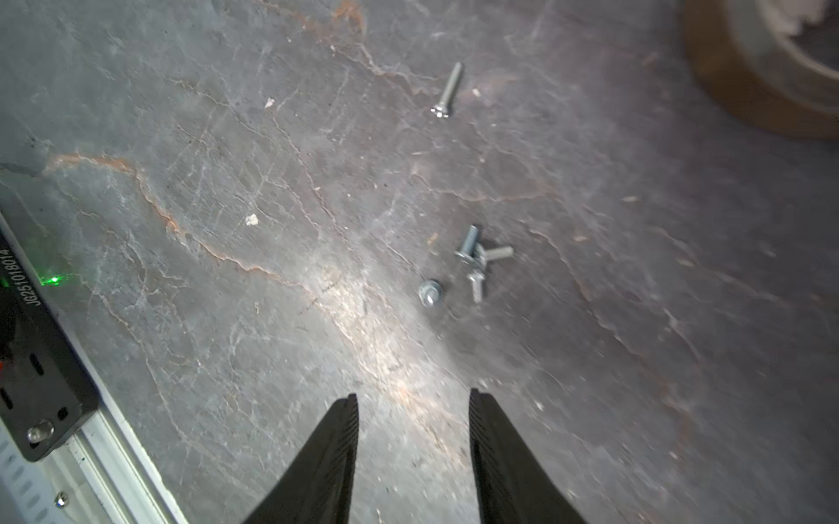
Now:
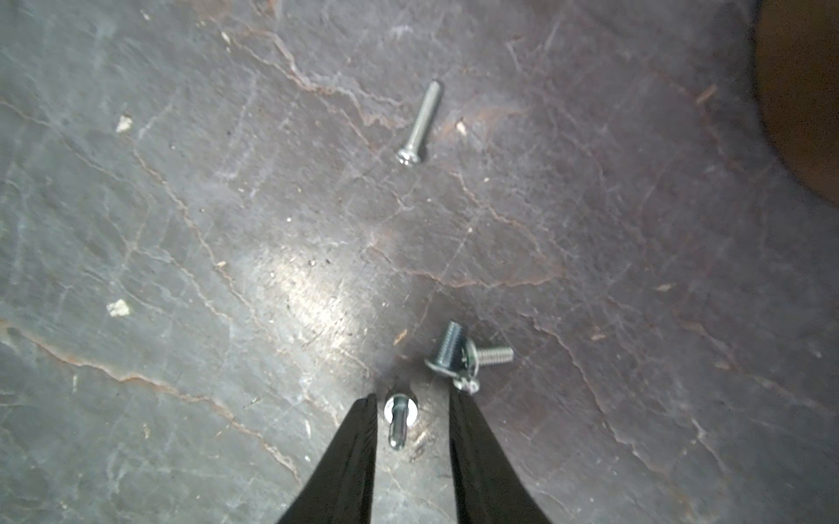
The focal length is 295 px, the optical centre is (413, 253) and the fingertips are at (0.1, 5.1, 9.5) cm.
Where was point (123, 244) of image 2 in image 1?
[259, 177]
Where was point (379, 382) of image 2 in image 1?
[416, 273]
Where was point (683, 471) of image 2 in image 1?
[661, 356]
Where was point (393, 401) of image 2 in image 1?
[424, 285]
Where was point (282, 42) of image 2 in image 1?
[365, 48]
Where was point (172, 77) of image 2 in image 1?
[299, 73]
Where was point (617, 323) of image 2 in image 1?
[594, 227]
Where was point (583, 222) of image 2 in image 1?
[563, 152]
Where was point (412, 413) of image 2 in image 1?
[438, 296]
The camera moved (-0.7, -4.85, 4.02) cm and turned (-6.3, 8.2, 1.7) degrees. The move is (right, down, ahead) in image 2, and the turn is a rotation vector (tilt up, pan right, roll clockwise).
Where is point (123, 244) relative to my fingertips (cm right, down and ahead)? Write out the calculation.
In image 1: (259, 177)
Lens distortion: small
Corrected for the turn = (259, 177) rotated by (6.3, -8.2, -1.7) degrees = (190, 138)
Shift in y = 138 - 244 = -106 px
Pixels from centre = 138 - 253 = -115 px
Depth = (focal length * move down - pixels from centre * move ahead) / shift = (295 * (-4.85) - (-115) * 4.02) / (-106) = (-1430.75 - (-462.3)) / (-106) = -968.45 / (-106) = 9.1 cm
Right of the camera = (x - centre x) * depth / focal length = (123 - 413) * 9.1 / 295 = -8.9 cm
Down from the camera = (y - centre y) * depth / focal length = (244 - 253) * 9.1 / 295 = -0.3 cm
From the fingertips = (right, down, depth) - fingertips = (-8.9, -0.3, 9.1) - (0.1, 5.1, 9.5) = (-9.0, -5.4, -0.4) cm
Would closing now pinch that exact spot? no
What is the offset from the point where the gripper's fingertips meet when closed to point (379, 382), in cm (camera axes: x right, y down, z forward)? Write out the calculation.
In image 1: (416, 273)
Lens distortion: small
Corrected for the turn = (416, 273) rotated by (6.3, -8.2, -1.7) degrees = (374, 241)
Shift in y = 241 - 382 = -141 px
Pixels from centre = 241 - 253 = -12 px
Depth = (focal length * move down - pixels from centre * move ahead) / shift = (295 * (-4.85) - (-12) * 4.02) / (-141) = (-1430.75 - (-48.24)) / (-141) = -1382.51 / (-141) = 9.8 cm
Right of the camera: about -1.1 cm
Down from the camera: about 4.0 cm
From the fingertips = (right, down, depth) - fingertips = (-1.1, 4.0, 9.8) - (0.1, 5.1, 9.5) = (-1.2, -1.1, 0.3) cm
Would closing now pinch that exact spot? maybe
